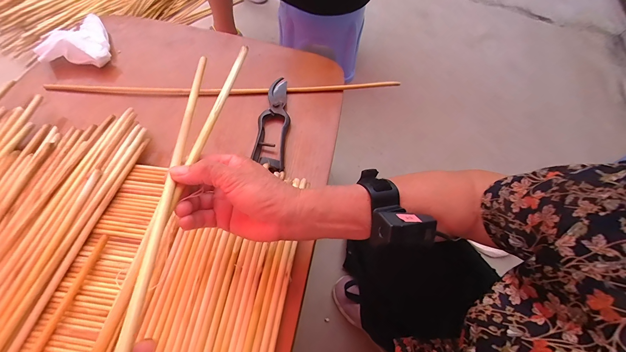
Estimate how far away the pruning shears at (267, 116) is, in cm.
46.9
